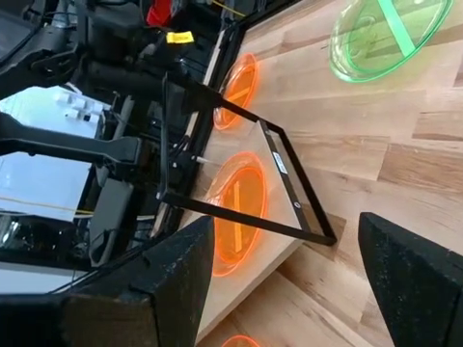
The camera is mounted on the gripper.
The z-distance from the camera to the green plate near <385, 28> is 34.4 centimetres.
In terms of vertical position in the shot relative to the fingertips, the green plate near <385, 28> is further up.
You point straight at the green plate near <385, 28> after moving 13.0 centimetres to the right and 8.7 centimetres up.
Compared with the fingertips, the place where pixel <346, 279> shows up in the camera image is lower.
